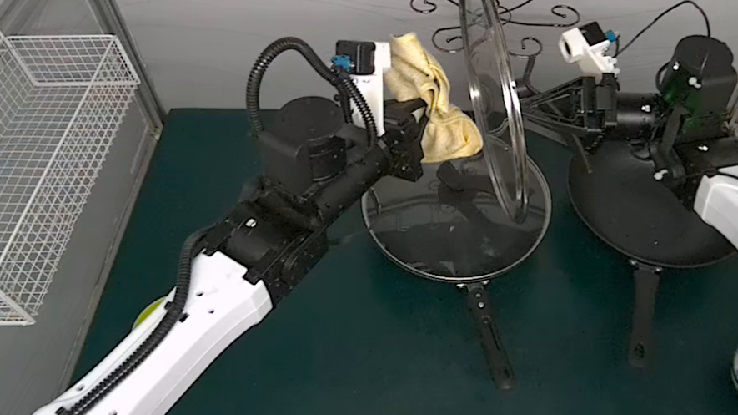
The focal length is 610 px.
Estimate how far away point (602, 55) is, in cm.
72.5
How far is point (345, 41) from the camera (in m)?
0.580
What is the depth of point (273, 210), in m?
0.543
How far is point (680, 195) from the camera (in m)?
0.651
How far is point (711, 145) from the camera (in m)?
0.644
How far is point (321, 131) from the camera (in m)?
0.501
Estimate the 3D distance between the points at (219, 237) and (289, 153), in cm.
9.7
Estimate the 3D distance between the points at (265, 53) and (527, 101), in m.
0.325
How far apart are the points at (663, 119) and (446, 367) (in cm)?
47.7
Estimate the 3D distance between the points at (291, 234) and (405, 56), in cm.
22.5
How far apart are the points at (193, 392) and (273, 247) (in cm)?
12.6
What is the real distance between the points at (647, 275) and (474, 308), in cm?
27.0
